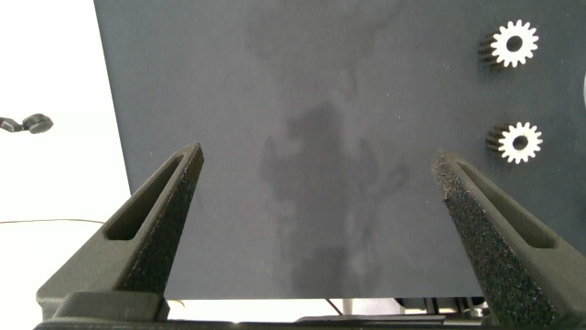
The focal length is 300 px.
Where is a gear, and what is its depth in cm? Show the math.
Pixel: (507, 46)
Endpoints: (498, 30), (522, 63)
Span in the image = sqrt((522 - 498)^2 + (63 - 30)^2) = 41 px
Physical span ≈ 4.0 cm
Depth = focal length * physical span / span in the image = 300 * 4.0 / 41 = 29.3 cm
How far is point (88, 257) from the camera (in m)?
0.070
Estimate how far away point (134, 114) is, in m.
0.358
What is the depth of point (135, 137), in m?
0.364
